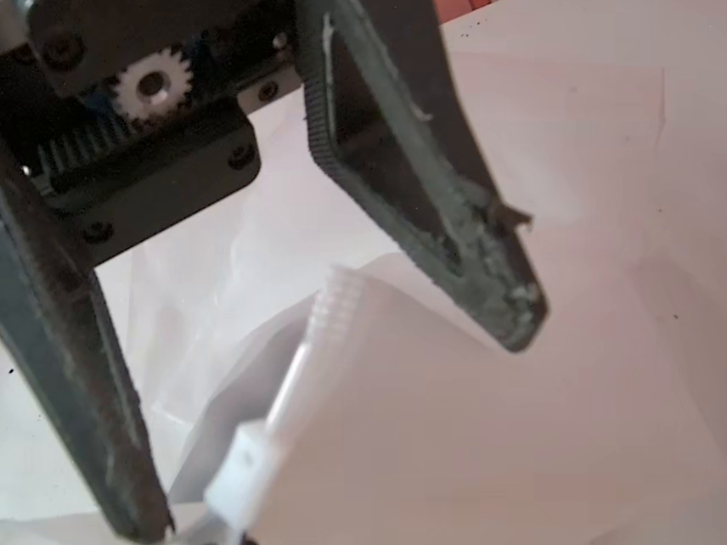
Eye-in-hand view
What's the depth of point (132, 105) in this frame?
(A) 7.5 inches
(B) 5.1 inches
(B) 5.1 inches

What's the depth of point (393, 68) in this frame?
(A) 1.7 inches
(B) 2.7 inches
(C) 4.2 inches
(C) 4.2 inches

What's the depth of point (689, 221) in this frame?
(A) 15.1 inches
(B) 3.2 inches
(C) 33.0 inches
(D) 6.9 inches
(A) 15.1 inches

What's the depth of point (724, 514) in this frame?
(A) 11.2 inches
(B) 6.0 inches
(A) 11.2 inches

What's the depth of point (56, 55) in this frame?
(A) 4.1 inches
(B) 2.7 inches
(A) 4.1 inches

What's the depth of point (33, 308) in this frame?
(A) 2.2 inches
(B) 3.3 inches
(B) 3.3 inches

